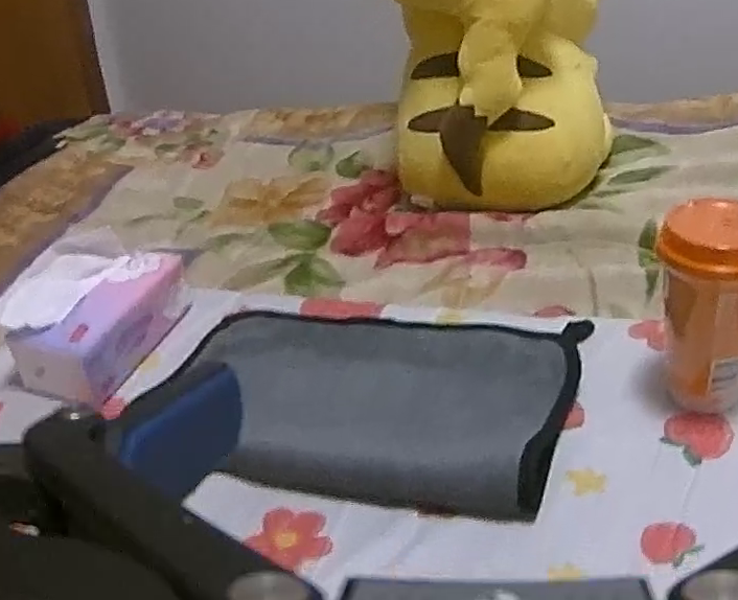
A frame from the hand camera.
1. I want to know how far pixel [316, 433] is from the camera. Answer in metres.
Roughly 0.51 m
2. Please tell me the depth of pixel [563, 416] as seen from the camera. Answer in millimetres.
Roughly 502 mm
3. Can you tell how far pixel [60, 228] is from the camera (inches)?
Roughly 36 in
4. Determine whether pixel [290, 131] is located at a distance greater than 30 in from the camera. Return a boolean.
True
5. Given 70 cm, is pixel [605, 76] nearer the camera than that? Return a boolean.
False
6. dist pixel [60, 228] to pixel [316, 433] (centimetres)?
Roughly 56 cm
